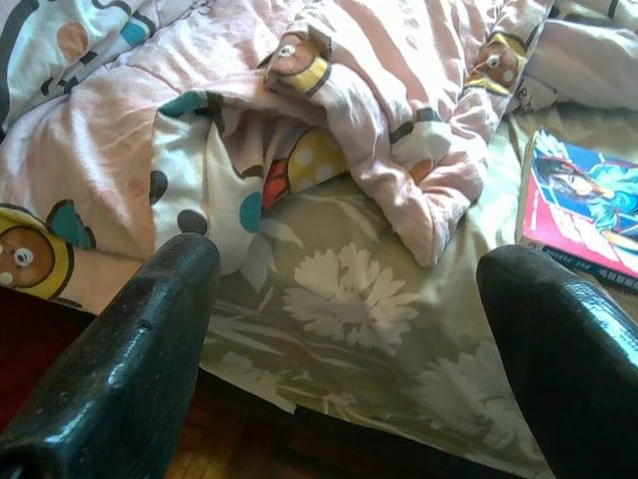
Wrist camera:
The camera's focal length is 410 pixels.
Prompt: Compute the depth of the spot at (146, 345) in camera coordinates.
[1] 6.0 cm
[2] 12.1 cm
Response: [1] 6.0 cm

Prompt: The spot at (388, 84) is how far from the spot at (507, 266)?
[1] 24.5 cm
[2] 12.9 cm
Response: [1] 24.5 cm

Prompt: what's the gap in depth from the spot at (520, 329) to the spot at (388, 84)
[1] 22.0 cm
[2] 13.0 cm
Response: [1] 22.0 cm

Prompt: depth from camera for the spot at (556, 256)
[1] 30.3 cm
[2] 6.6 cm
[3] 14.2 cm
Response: [1] 30.3 cm

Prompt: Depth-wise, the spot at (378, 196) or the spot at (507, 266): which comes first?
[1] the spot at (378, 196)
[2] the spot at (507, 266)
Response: [2] the spot at (507, 266)

